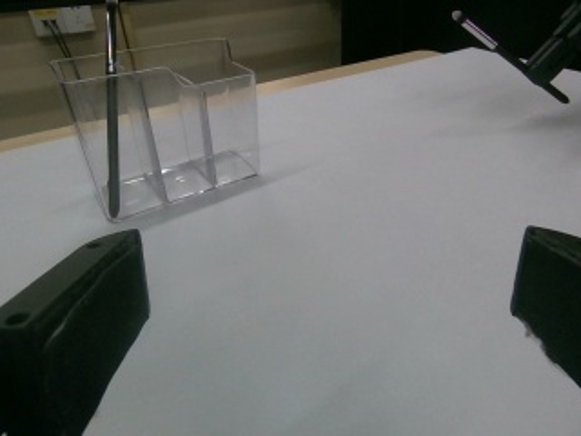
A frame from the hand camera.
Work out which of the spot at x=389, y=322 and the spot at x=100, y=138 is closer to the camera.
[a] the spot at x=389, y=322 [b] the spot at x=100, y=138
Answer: [a]
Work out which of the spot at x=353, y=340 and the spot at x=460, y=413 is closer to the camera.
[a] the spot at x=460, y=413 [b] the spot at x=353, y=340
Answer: [a]
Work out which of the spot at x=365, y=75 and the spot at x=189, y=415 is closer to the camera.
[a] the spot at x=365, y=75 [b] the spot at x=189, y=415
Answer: [b]
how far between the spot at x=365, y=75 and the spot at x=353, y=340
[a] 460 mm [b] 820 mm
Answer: [a]
